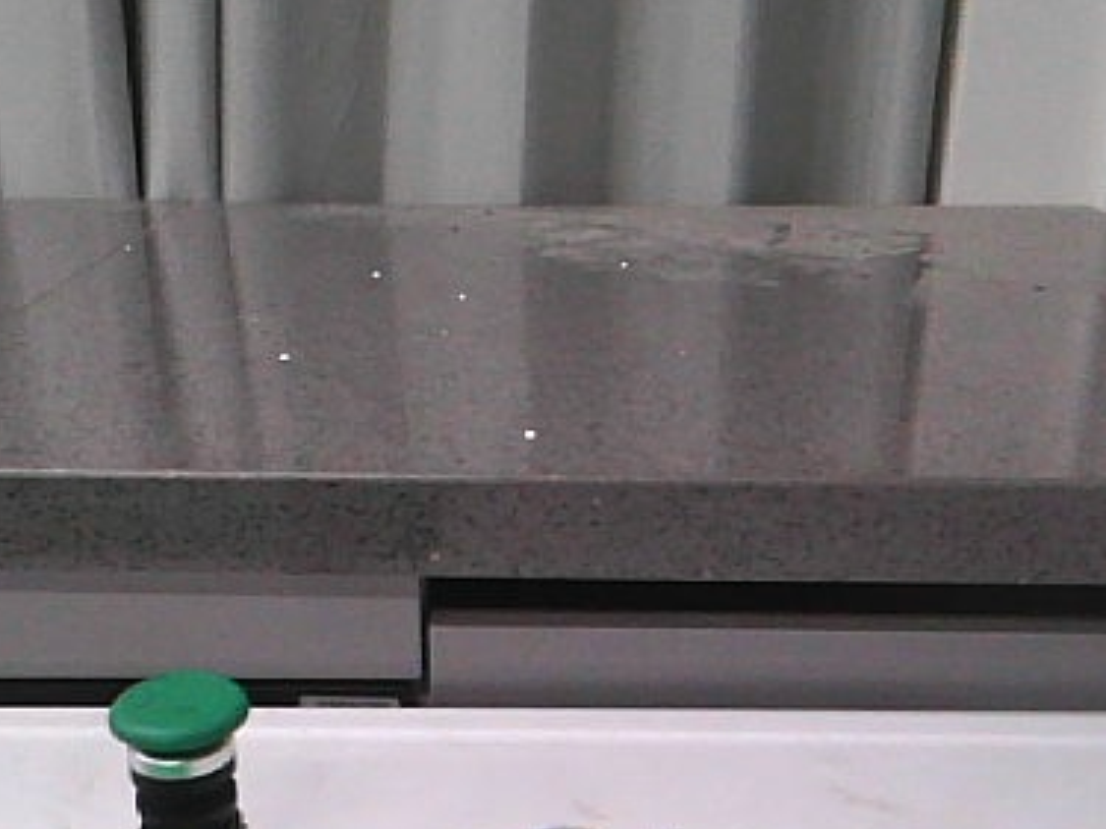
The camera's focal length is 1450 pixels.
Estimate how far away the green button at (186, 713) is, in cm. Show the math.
True size ≈ 3.7 cm
Opposite edges: (110, 713), (246, 713)
Size in the image = 246 - 110 = 136 px
Depth = focal length * true size / size in the image = 1450 * 3.7 / 136 = 39.4 cm
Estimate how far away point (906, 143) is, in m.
1.08
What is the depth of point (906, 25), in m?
1.05
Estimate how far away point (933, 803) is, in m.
0.51
